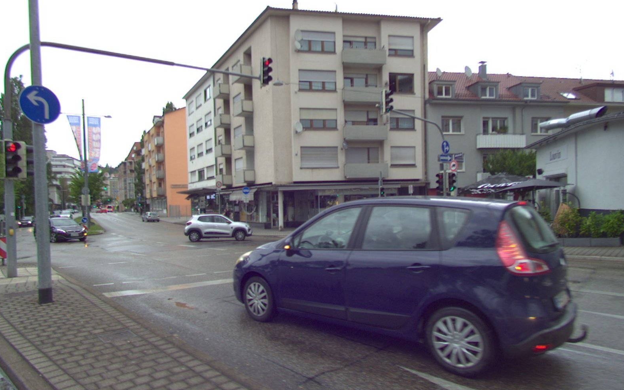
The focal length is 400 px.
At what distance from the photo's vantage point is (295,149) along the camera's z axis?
3009cm

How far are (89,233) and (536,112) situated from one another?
37652mm

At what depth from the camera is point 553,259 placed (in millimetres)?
3463

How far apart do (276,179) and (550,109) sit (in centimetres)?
2440

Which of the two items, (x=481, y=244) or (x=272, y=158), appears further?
(x=272, y=158)

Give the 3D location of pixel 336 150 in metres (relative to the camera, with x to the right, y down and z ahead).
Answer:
(1.83, -3.31, 30.92)

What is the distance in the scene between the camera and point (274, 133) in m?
30.3

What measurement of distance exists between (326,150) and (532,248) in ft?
90.7

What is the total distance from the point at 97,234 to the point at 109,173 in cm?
1343

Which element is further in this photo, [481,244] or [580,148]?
[580,148]

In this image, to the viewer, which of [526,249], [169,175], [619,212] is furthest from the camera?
[169,175]

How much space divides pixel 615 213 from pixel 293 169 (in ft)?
66.4

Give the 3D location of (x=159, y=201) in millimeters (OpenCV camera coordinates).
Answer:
(-28672, 1170, 73277)

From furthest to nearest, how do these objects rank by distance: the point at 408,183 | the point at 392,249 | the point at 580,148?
the point at 408,183, the point at 580,148, the point at 392,249

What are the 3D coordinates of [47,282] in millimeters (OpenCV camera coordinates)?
(-5619, 1803, 8100)

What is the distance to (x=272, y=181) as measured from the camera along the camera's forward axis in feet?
100

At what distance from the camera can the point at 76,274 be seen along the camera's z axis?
9.95m

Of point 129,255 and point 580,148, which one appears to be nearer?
point 129,255

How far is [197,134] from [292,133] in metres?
22.7

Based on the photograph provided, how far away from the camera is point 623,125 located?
13.9 m

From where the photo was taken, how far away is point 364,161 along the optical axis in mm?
31999

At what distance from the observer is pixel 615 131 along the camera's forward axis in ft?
46.1

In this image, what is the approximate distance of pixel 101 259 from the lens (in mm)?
13783
